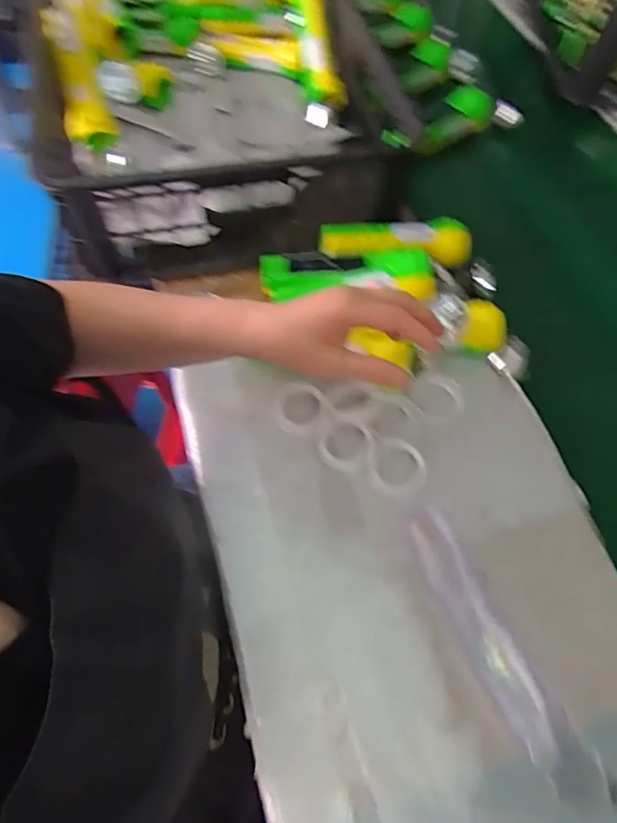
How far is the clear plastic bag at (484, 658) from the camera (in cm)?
41.8
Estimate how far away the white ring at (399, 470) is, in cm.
47.6
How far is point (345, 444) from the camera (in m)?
0.473
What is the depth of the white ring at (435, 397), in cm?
51.2
